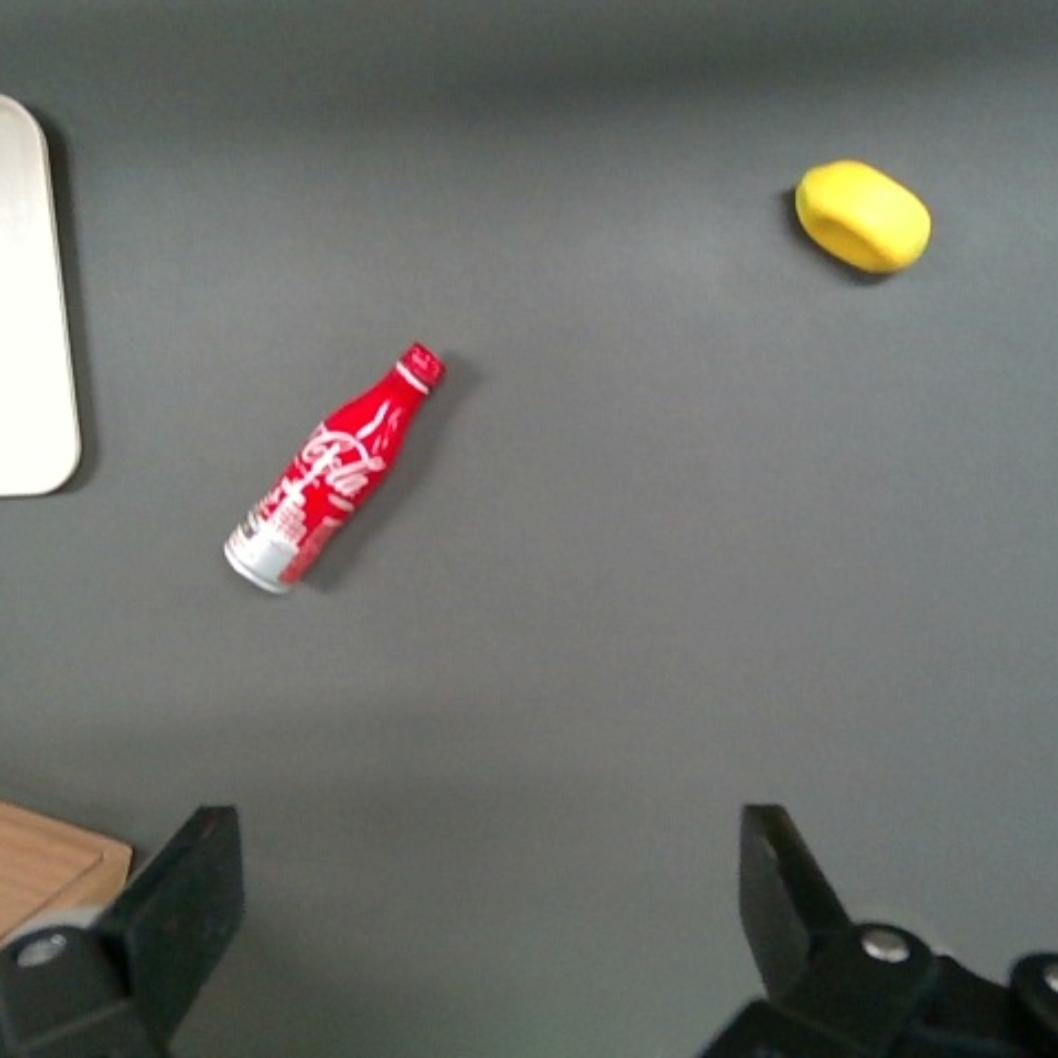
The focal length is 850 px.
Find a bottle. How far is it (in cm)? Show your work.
Location: (344, 457)
Endpoints: (247, 576), (434, 352)
Span in the image = sqrt((434 - 247)^2 + (576 - 352)^2) = 292 px
True span: about 18.9 cm
Distance = focal length * true span / span in the image = 850 * 18.9 / 292 = 55.0 cm
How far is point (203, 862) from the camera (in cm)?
12.5
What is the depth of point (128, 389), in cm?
58.6
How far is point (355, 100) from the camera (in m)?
0.555
